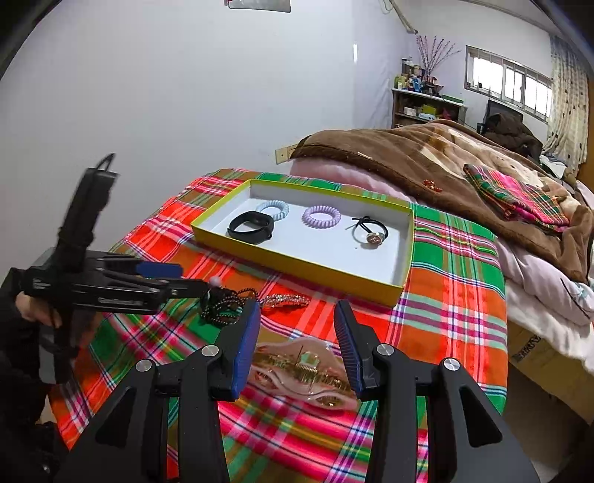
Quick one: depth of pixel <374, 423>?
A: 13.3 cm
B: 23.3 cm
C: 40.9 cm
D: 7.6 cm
A

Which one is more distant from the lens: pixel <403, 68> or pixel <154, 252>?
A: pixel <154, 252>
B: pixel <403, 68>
B

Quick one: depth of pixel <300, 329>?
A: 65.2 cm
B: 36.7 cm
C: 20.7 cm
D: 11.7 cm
C

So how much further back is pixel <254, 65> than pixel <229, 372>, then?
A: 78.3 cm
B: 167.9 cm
A

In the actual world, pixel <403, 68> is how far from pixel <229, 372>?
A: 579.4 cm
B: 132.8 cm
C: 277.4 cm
C

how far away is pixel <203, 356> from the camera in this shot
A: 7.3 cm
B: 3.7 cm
A

